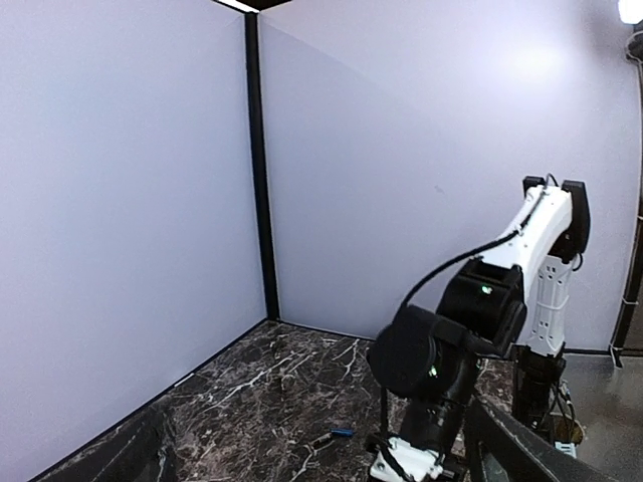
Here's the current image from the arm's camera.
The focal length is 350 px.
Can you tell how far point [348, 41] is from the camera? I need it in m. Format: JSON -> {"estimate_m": 0.772}
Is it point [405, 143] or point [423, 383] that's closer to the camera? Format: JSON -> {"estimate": "point [423, 383]"}
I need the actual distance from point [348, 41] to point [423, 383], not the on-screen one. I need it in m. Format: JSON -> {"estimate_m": 0.816}
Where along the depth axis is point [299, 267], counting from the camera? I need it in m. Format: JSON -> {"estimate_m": 1.033}
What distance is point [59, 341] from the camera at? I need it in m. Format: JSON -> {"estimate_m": 0.494}
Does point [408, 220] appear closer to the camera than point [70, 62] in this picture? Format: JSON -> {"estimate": false}
